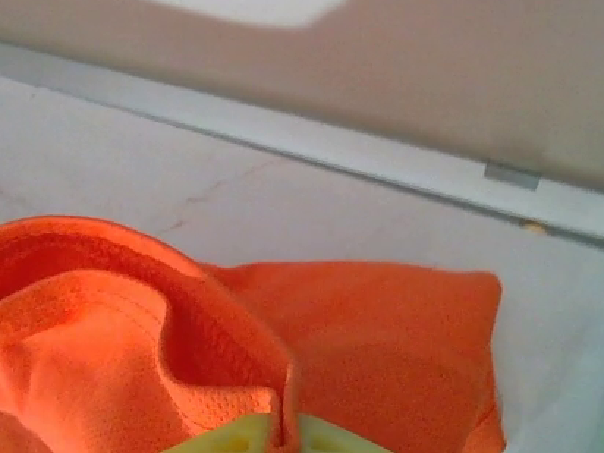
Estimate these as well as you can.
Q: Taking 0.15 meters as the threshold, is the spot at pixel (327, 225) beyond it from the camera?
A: Yep.
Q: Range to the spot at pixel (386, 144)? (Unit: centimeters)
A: 27.1 centimeters.
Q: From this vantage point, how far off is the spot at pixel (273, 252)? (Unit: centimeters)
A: 25.5 centimeters.
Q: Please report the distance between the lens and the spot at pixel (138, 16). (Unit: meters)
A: 0.258 meters.
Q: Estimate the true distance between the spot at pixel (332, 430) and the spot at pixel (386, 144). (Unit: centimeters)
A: 20.1 centimeters.
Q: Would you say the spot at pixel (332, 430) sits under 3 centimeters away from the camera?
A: Nope.
